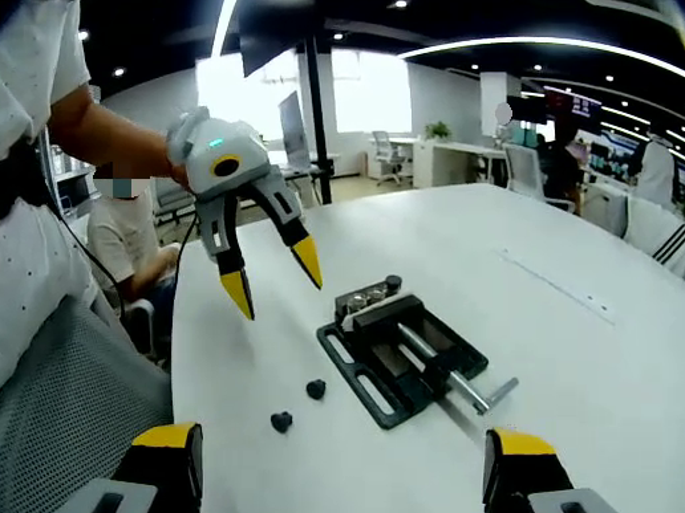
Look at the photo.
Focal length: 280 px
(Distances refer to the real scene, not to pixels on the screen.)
Distance (the point at <421, 440>, the point at <473, 109>) ... 640.3 centimetres
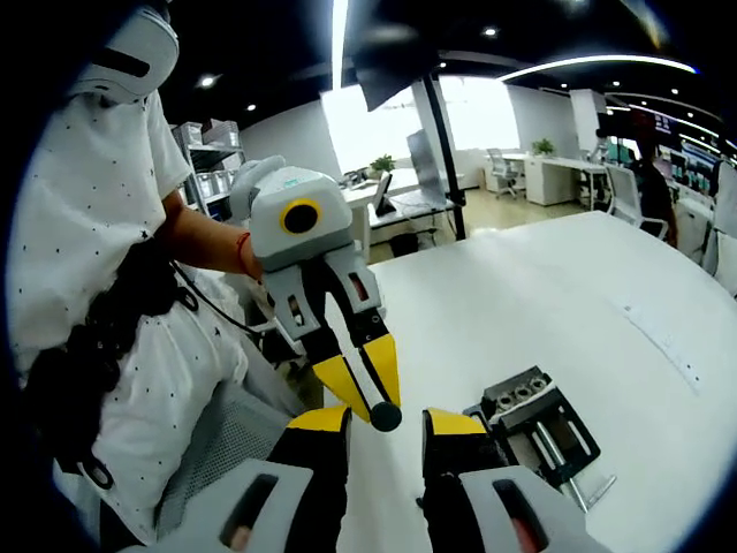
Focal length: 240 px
Distance (the point at <335, 257>, the point at <411, 104>) ... 457.2 centimetres
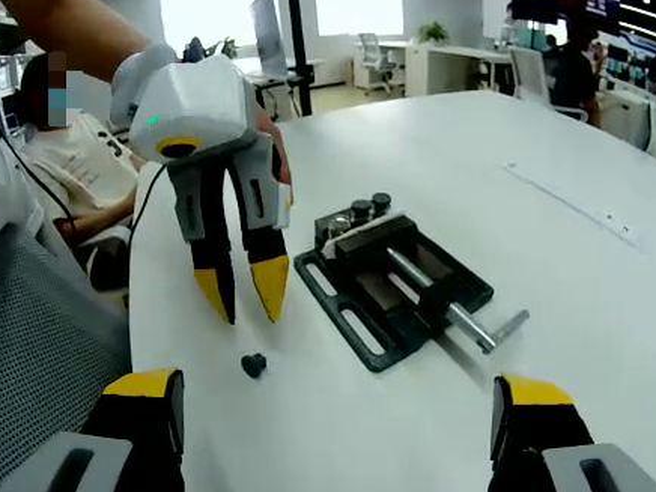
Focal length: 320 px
Distance (the point at <249, 396>, the point at <540, 33>) ... 388.6 centimetres
